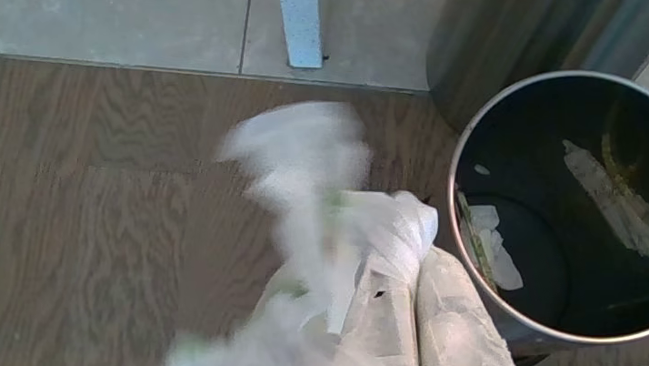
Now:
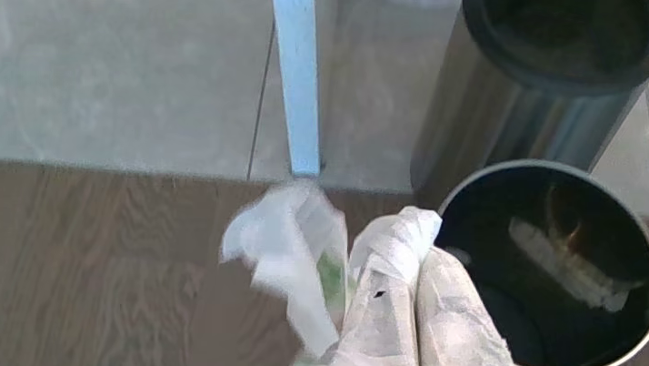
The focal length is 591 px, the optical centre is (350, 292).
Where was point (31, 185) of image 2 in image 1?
out of view
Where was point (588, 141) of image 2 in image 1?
[646, 35]
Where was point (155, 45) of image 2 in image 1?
out of view
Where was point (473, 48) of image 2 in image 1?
out of view
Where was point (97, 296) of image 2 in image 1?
[77, 212]
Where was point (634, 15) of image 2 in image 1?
out of view
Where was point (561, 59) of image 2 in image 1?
out of view
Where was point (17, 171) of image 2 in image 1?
out of view
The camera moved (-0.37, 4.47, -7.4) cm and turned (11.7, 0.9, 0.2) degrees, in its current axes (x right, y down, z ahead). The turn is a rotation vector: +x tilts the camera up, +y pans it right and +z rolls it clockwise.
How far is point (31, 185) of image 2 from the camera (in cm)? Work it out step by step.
Match in image 1: out of view, so can't triangulate
Depth ≈ 83.9 cm
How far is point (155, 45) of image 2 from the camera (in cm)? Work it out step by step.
Match in image 1: out of view, so can't triangulate
Depth ≈ 95.0 cm
